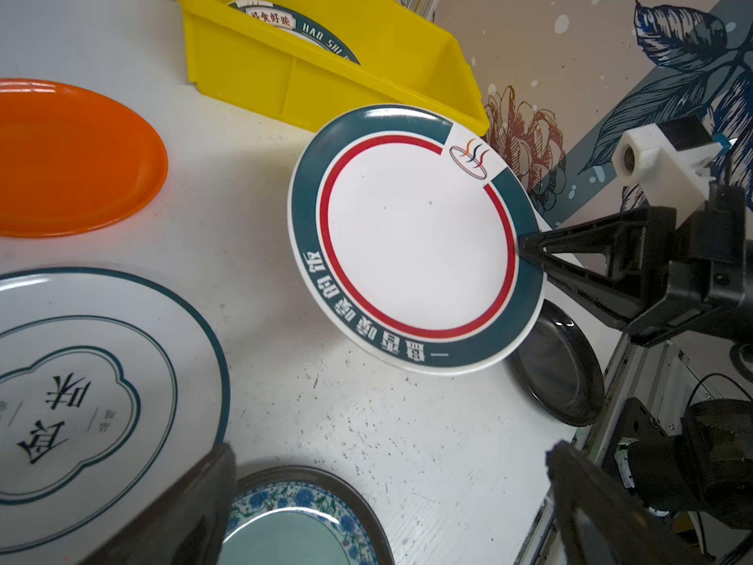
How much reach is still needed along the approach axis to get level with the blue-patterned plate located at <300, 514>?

approx. 6.0 cm

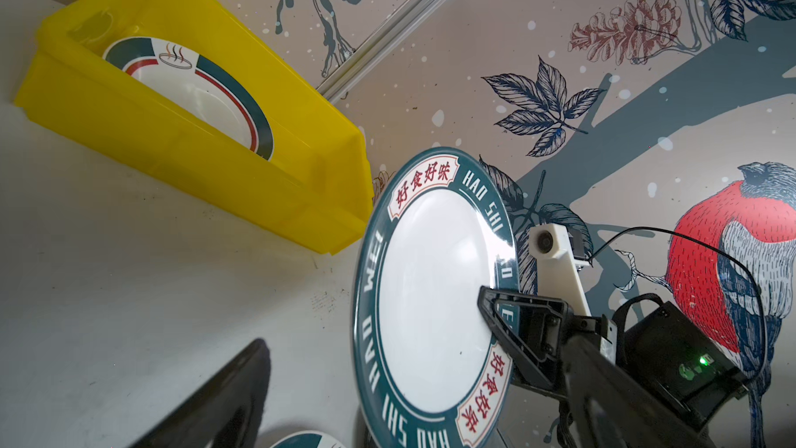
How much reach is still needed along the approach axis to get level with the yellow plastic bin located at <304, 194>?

approx. 26.5 cm

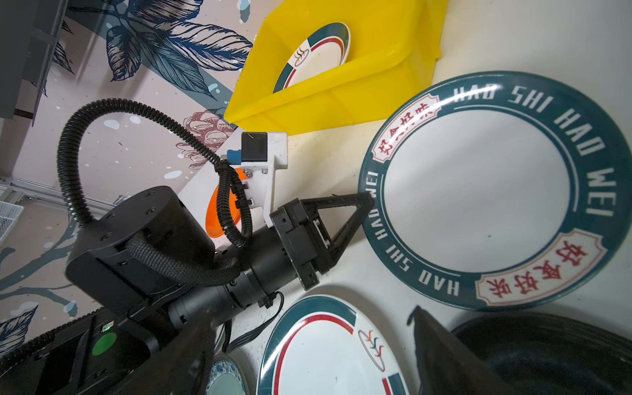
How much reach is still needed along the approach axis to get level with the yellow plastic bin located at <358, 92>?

approx. 22.6 cm

